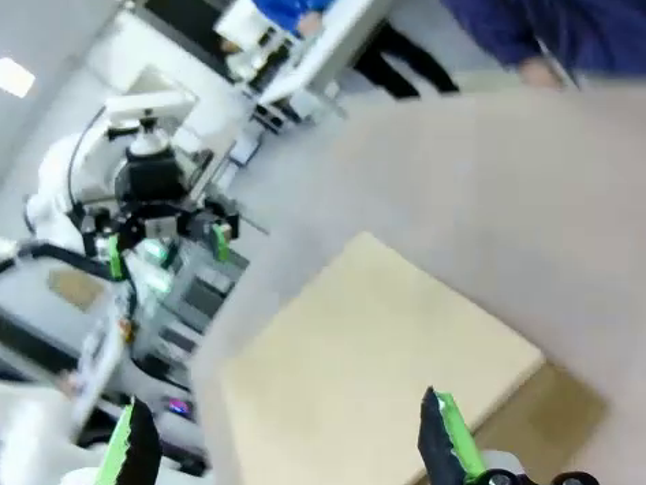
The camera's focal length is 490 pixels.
Compute the depth of pixel (209,93) in camera coordinates. A rough figure will do. -> That's 5.8 metres.
Which is closest to the camera between pixel (53,120) and pixel (157,317)? -> Closer: pixel (157,317)
Work out how far pixel (195,64) is from the camera's viewpoint. A rough figure will do. -> The camera is 5.6 metres from pixel (195,64).
Give me the depth of pixel (21,293). A rough figure will do. -> It's roughly 4.9 metres from the lens.
What depth does the camera see pixel (276,261) at? A rough figure will do. -> The camera is 0.8 metres from pixel (276,261).
depth of pixel (312,320)
A rough figure will do. -> Somewhere near 0.4 metres.
